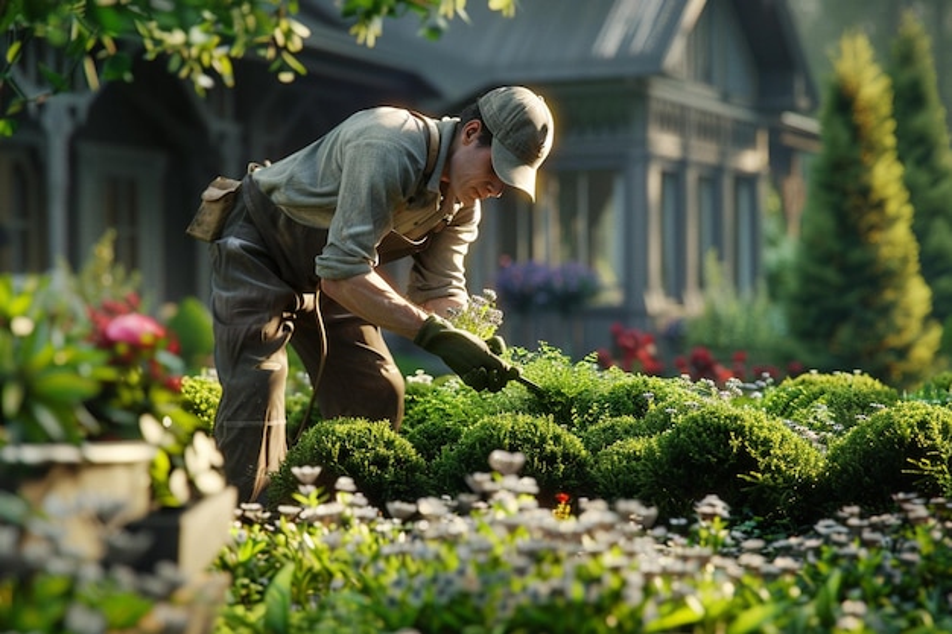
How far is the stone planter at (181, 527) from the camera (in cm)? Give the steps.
Endpoints: (126, 527), (236, 490)
Actual size ≈ 25.9 cm
Apparent size = √((236 − 126)² + (527 − 490)²) = 116 px
Focal length ≈ 1500 px
Distance from the camera = focal length × actual size ÷ apparent size = 1500 × 25.9 ÷ 116 = 334.9 cm
